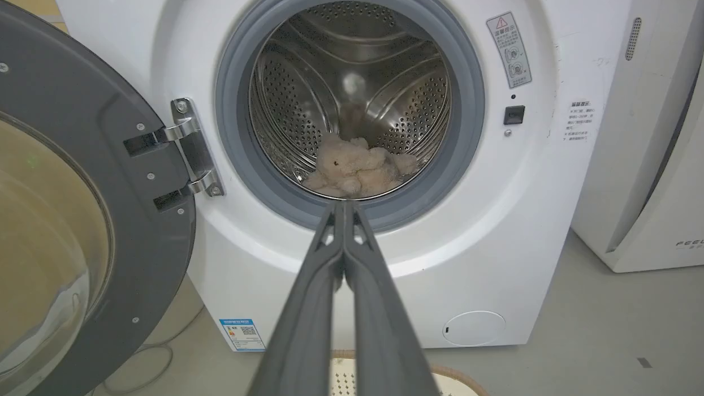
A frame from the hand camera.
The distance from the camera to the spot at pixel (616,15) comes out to 25.8 cm.
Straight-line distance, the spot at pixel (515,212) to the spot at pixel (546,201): 4.2 cm.
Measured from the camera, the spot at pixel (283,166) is 51.9 cm away.
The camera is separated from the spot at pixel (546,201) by 36.7 cm.
